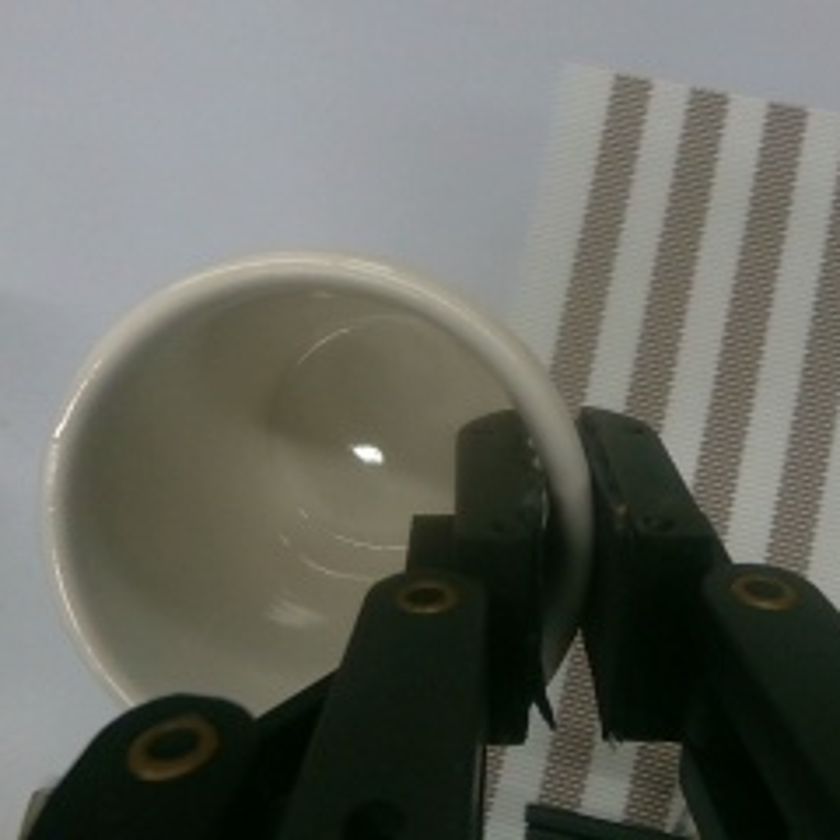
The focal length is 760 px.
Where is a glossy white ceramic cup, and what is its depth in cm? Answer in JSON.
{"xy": [281, 393], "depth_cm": 15.1}
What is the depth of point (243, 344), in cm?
13.3
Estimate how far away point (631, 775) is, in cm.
20.0
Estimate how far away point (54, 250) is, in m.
0.236
